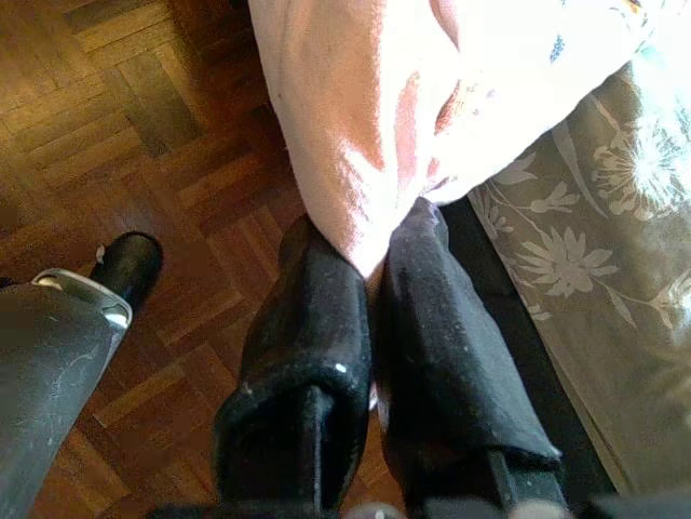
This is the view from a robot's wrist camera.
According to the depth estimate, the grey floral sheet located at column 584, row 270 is 44.8 centimeters from the camera.
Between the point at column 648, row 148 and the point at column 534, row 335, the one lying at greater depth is the point at column 534, row 335.
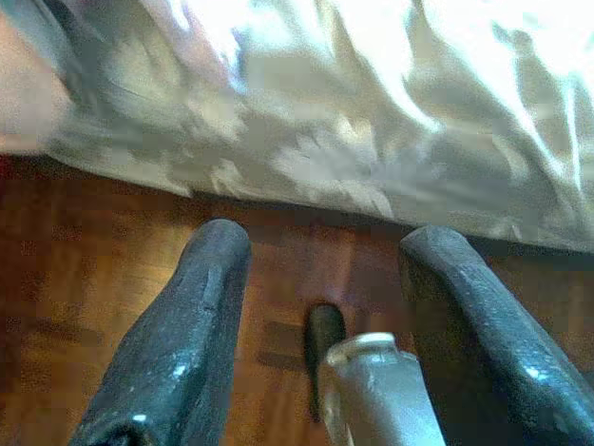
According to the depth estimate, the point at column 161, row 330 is 6.0 centimeters from the camera.
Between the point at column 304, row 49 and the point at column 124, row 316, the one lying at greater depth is the point at column 124, row 316.
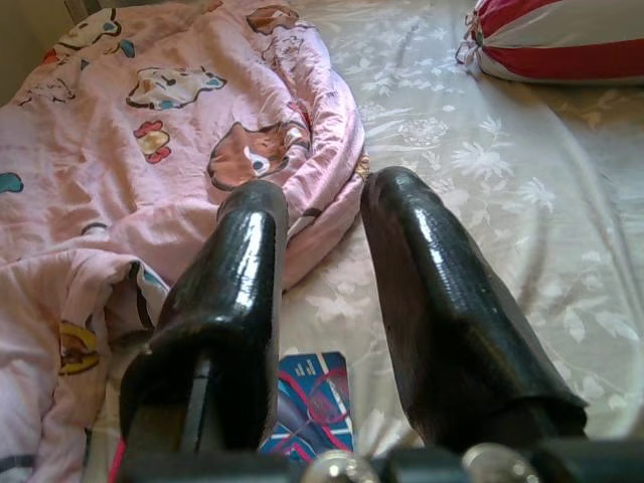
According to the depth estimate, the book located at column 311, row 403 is 37.1 centimeters from the camera.
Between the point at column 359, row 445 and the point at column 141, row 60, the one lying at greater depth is the point at column 141, row 60.
